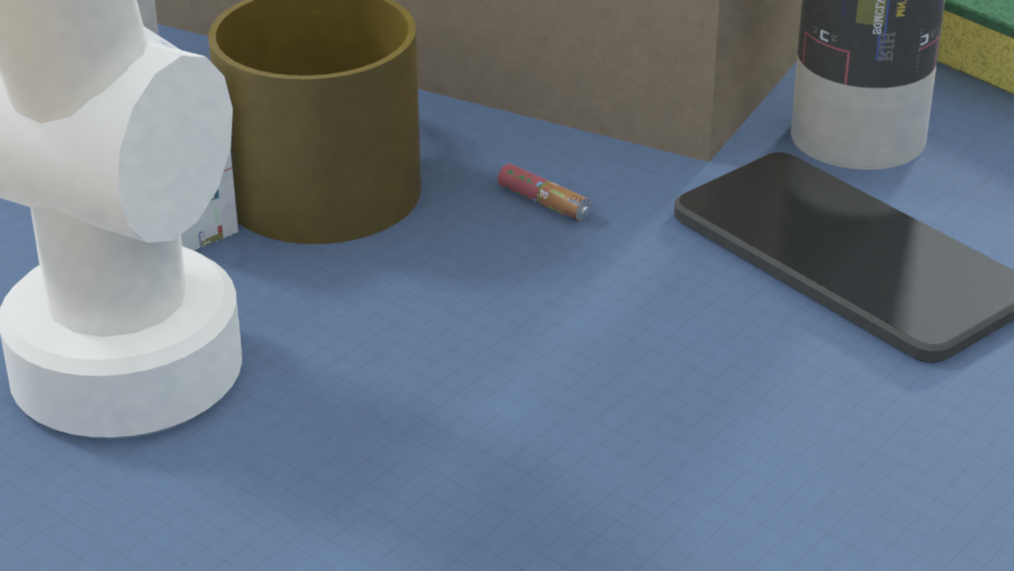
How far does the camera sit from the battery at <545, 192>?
roughly 819 millimeters
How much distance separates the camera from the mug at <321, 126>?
roughly 772 millimeters
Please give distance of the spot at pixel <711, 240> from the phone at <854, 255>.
roughly 59 millimeters
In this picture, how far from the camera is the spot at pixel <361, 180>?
roughly 791 millimeters
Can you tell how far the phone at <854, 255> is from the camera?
roughly 778 millimeters
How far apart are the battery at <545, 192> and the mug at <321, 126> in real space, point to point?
roughly 104 millimeters
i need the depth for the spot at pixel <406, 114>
roughly 796 millimeters
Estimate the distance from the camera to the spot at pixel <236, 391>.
roughly 719 millimeters
